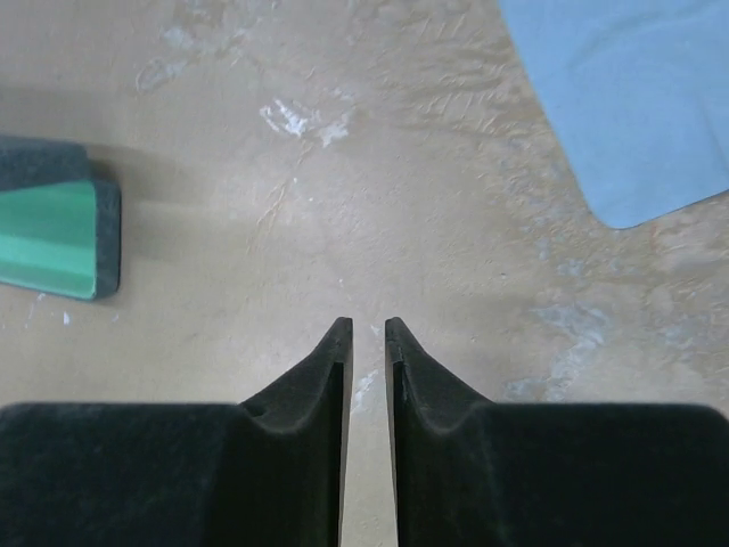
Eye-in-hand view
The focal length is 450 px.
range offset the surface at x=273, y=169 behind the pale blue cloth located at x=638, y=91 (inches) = 2
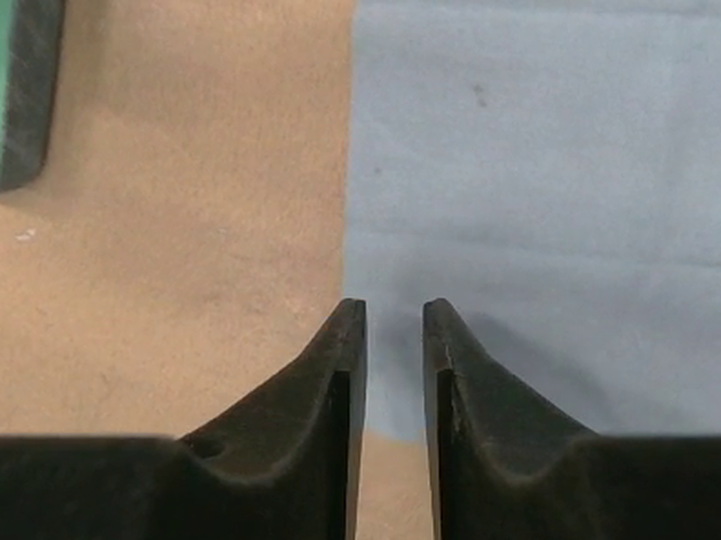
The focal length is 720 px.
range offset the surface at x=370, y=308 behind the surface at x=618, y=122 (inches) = 1
